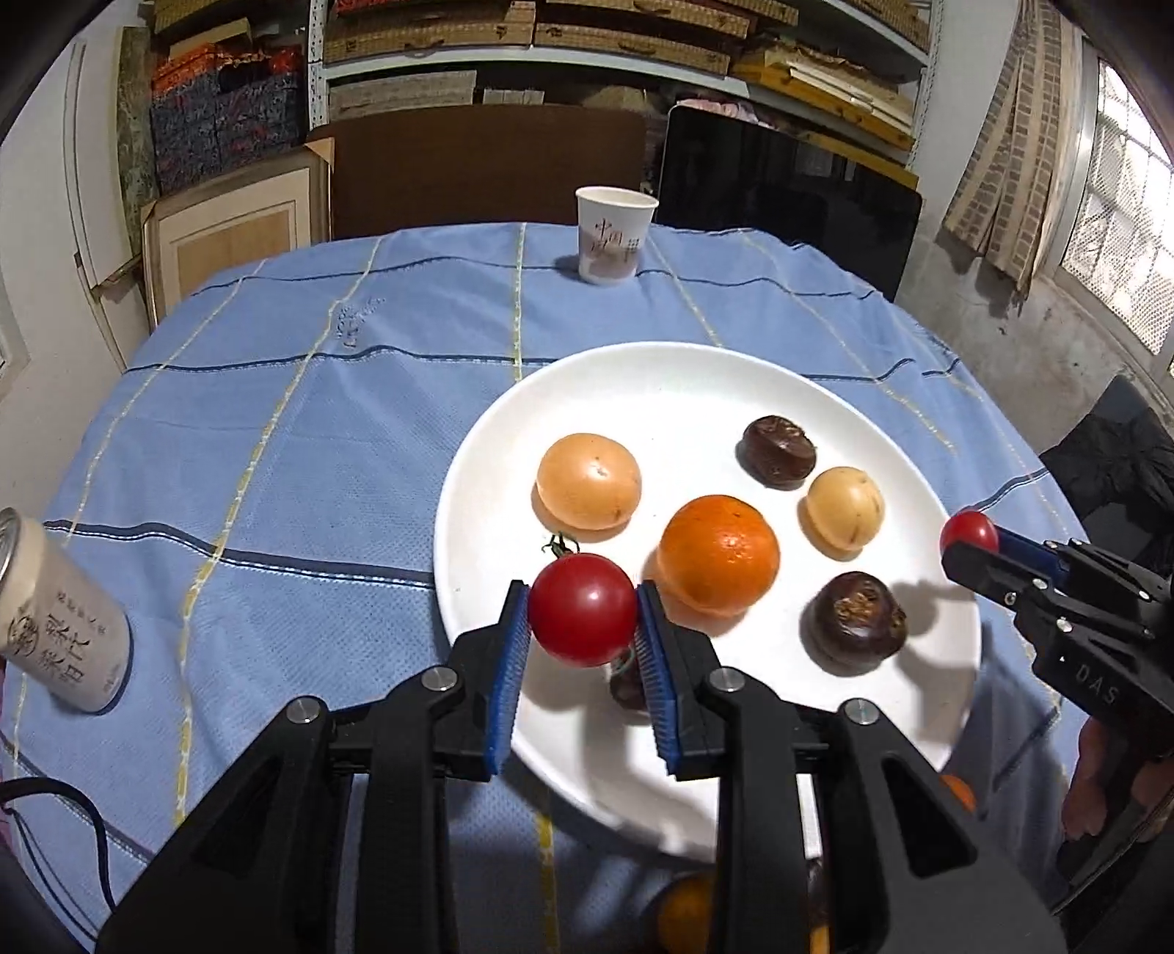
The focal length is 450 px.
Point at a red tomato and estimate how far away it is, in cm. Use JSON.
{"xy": [584, 610], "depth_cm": 10.5}
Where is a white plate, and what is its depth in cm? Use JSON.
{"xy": [661, 382], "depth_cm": 24.8}
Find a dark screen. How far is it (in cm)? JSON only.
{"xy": [793, 191], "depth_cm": 100.6}
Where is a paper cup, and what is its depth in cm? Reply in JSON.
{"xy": [613, 233], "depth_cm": 34.1}
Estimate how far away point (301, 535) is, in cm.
18.4
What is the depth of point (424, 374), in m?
0.268
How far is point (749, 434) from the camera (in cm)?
22.6
